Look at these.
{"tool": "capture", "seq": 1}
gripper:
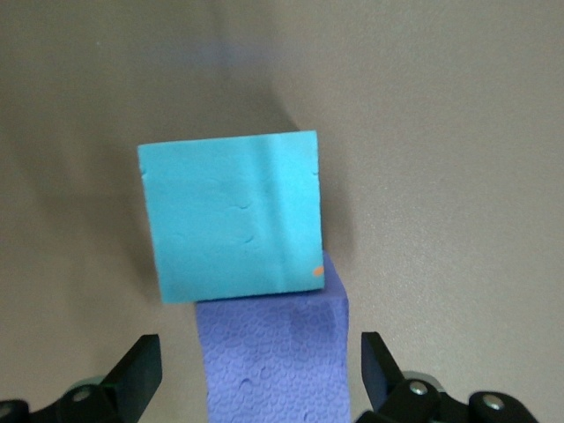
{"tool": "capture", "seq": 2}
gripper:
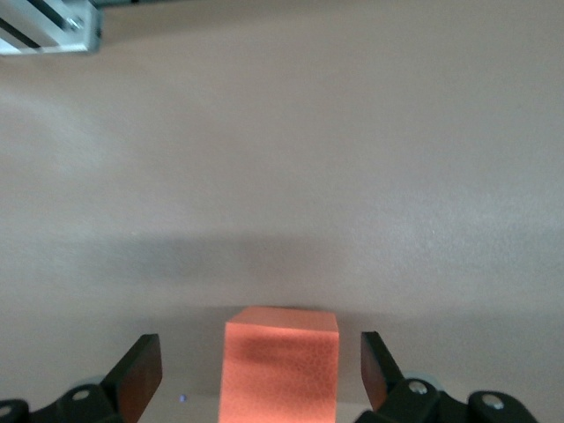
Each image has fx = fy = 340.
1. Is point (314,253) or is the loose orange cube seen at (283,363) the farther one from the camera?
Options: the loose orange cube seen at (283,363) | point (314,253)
point (314,253)
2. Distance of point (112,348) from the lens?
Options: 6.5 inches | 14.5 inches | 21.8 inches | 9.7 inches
9.7 inches
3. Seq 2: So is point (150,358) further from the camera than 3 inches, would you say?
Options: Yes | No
Yes
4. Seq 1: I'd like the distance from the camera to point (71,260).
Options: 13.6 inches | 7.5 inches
7.5 inches
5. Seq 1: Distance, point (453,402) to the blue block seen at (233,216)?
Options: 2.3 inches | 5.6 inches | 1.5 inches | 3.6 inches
3.6 inches
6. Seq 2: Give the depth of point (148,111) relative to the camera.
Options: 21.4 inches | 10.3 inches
10.3 inches
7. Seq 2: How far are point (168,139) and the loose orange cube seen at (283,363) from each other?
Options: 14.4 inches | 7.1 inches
7.1 inches
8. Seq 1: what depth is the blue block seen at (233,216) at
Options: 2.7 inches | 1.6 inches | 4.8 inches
4.8 inches
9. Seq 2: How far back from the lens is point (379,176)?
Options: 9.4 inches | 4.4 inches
9.4 inches
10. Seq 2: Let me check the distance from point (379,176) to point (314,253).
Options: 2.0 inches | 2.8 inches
2.8 inches
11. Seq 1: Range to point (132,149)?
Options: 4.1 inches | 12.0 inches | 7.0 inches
7.0 inches
